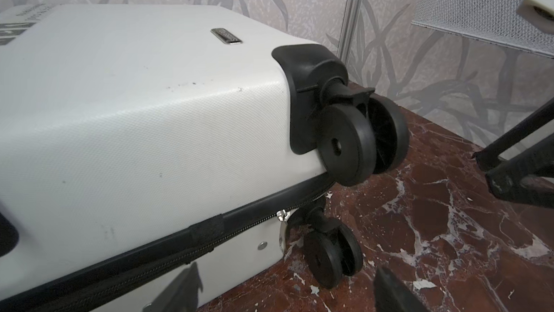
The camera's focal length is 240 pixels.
Is it true or false that the luggage lies on the side of the black caster wheel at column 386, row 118 opposite the left?
false
If the black caster wheel and the luggage were swept rightward together in the camera's view, which of the black caster wheel or the luggage would be at the back, liable to be bumped from behind?
the luggage
